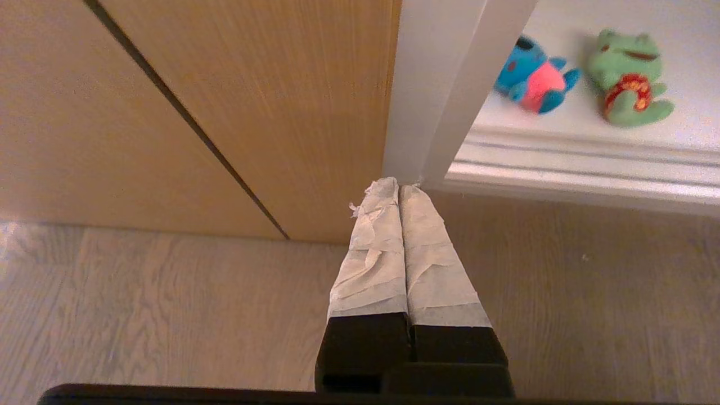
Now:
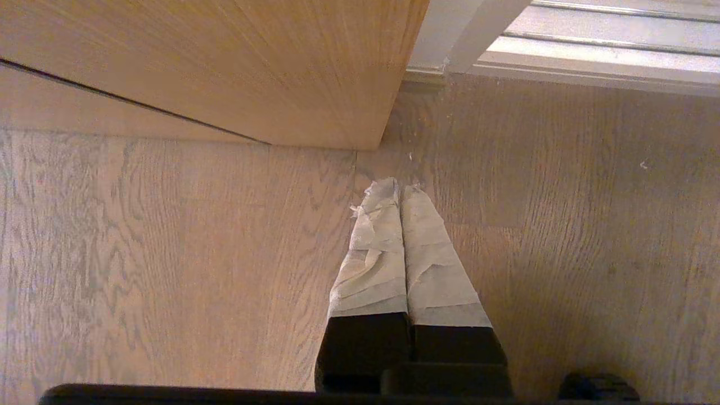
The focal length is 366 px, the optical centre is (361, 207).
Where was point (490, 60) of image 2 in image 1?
[453, 178]
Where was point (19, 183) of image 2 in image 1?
[78, 269]
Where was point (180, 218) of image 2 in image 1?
[206, 300]
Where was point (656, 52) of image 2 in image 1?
[568, 174]
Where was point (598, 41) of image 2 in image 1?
[527, 167]
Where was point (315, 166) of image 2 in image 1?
[323, 258]
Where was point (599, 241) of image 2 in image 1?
[564, 322]
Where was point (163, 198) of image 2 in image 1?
[194, 283]
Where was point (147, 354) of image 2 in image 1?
out of view
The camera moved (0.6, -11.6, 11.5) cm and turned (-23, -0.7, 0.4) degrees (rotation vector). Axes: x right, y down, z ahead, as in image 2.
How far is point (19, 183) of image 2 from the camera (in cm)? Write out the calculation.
In image 1: (78, 269)
Lens distortion: small
Without the rotation = (78, 269) rotated by (23, 0.7, -0.4) degrees = (82, 122)
Shift in x = 82 − 19 = 63 px
Pixels from centre = 82 − 361 = -279 px
Depth = (focal length × move right − pixels from centre × move ahead) / shift = (366 × 0.6 − (-279) × 11.5) / 63 = (219.6 − (-3208.5)) / 63 = 3428.1 / 63 = 54.4 cm
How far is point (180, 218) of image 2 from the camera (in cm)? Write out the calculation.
In image 1: (206, 300)
Lens distortion: small
Without the rotation = (206, 300) rotated by (23, 0.7, -0.4) degrees = (214, 152)
Shift in y = 152 − 218 = -66 px
Pixels from centre = 152 − 207 = -55 px
Depth = (focal length × move down − pixels from centre × move ahead) / shift = (366 × (-11.6) − (-55) × 11.5) / (-66) = (-4245.6 − (-632.5)) / (-66) = -3613.1 / (-66) = 54.7 cm
